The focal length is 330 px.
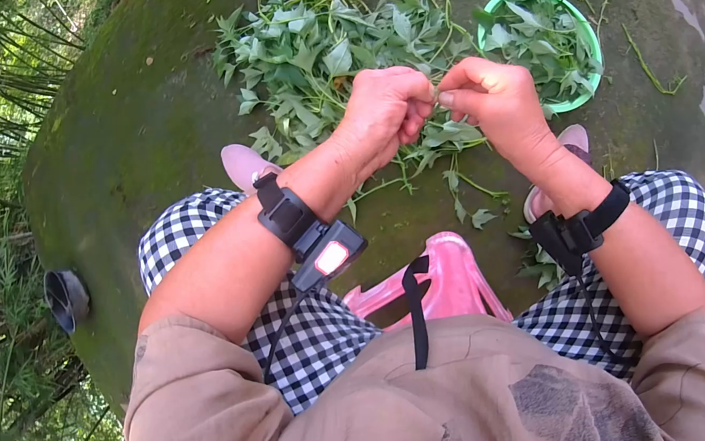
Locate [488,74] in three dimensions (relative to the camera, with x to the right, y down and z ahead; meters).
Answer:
(0.114, -0.129, 0.248)

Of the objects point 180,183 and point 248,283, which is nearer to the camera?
point 248,283

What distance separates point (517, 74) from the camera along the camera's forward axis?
23.4 centimetres

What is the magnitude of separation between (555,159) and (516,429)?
213 millimetres

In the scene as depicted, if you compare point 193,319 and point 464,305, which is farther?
point 464,305

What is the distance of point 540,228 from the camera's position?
29.1cm

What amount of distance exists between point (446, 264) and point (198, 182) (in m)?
0.67

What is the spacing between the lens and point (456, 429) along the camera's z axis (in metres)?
0.19

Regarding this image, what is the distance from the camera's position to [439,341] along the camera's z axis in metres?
0.29

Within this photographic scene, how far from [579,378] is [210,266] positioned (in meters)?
0.31

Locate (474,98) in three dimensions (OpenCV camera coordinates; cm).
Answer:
(10.6, -11.2, 26.8)

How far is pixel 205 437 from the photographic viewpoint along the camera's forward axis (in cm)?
14.9

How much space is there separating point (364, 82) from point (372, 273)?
569 millimetres

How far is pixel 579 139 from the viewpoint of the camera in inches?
23.71

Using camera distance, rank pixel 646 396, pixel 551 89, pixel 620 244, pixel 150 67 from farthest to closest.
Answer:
pixel 150 67, pixel 551 89, pixel 620 244, pixel 646 396

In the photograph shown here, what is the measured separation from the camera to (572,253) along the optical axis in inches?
10.59

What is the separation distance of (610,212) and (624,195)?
0.03 metres

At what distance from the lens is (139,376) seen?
191 millimetres

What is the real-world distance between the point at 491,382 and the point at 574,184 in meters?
0.17

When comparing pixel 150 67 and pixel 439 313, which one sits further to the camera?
pixel 150 67

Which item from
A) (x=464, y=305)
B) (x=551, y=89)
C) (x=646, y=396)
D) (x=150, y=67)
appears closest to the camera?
(x=646, y=396)

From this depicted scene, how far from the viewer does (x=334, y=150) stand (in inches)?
10.75

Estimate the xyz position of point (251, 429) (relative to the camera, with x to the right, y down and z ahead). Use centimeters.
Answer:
(-7.1, 13.7, 18.0)
